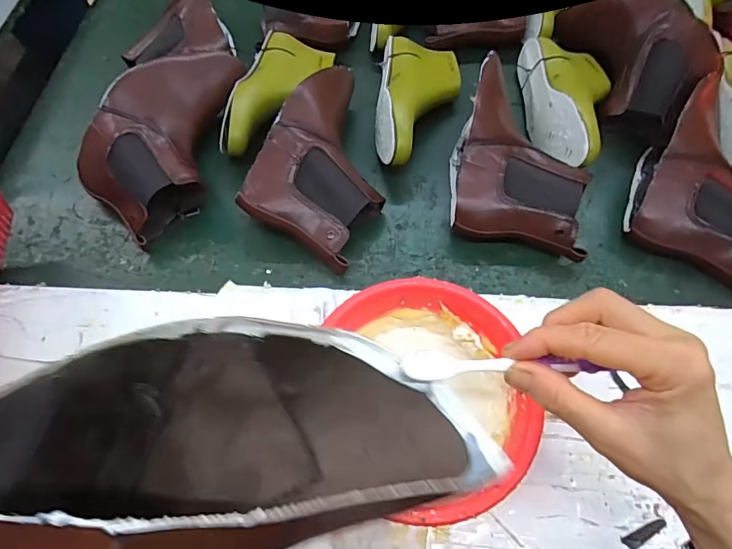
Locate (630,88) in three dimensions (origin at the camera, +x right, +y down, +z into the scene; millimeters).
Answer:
(352, -247, 610)

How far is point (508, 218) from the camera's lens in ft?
1.692

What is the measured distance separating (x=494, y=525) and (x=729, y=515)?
19.8 cm

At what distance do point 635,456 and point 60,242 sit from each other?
0.634 metres

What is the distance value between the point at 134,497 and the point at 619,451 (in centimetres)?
25.3

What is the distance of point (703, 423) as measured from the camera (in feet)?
0.757

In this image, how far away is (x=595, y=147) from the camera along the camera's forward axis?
1.777 feet

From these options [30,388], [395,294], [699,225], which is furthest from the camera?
[699,225]

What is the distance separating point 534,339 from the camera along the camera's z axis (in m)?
0.264

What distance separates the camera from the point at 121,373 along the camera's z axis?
0.699 ft

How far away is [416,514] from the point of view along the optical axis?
1.077 ft

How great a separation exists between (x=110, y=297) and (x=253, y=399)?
334 mm

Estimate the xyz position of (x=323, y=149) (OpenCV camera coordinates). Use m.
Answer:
(-0.049, -0.145, 0.535)

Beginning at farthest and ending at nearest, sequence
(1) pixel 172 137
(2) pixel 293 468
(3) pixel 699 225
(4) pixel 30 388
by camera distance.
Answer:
(1) pixel 172 137 → (3) pixel 699 225 → (2) pixel 293 468 → (4) pixel 30 388

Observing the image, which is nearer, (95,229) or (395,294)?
(395,294)

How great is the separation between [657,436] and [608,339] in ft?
0.174

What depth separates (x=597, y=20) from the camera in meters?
0.668

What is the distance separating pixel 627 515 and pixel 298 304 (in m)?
0.350

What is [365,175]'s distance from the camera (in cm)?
63.8

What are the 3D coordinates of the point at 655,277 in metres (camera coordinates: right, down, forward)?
(0.338, 0.004, 0.536)

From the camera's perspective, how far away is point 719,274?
51.8cm

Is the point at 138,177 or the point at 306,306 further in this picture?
the point at 138,177

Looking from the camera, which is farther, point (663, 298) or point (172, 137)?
point (172, 137)
